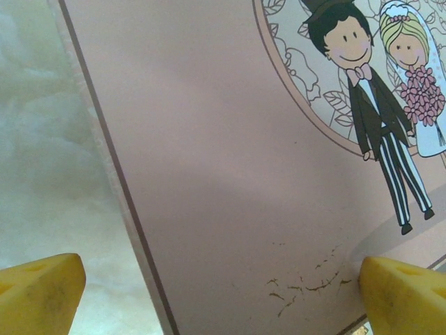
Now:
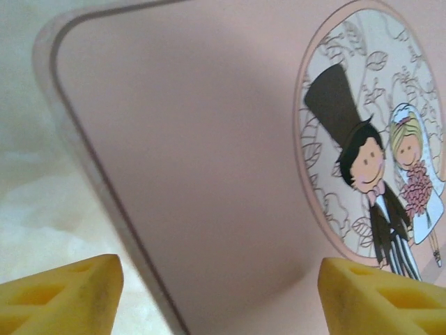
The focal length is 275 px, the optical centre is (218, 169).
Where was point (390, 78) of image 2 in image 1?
out of view
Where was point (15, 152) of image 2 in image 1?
[38, 70]
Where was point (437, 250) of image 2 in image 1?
out of view
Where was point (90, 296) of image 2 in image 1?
on the gripper
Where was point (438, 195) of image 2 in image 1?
out of view
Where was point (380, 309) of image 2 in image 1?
on the gripper
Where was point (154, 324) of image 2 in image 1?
hidden
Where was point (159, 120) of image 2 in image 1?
out of view
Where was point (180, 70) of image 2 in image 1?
out of view
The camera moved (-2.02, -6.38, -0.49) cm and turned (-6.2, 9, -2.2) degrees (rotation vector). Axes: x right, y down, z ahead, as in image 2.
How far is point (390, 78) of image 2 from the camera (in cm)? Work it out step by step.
Match in image 1: out of view, so can't triangulate
Depth by eye ≈ 12.7 cm
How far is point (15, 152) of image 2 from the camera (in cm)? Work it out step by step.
Match in image 1: (38, 70)
Lens distortion: small
Without the rotation = (38, 70) rotated by (6.2, -9, 2.2) degrees = (-38, 10)
Parallax in y = 10 - 152 = -142 px
Pixels from centre = 10 - 169 = -159 px
Depth = (focal length × move down - pixels from centre × move ahead) / parallax = (275 × (-6.38) - (-159) × (-0.49)) / (-142) = (-1754.5 - 77.91) / (-142) = -1832.41 / (-142) = 12.9 cm
